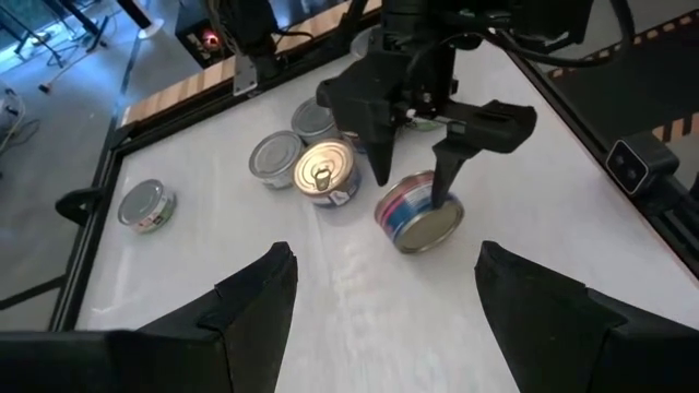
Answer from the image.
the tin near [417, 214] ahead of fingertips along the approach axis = 206 mm.
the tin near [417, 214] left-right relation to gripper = Right.
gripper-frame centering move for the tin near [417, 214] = 49 mm right; 69 mm down.
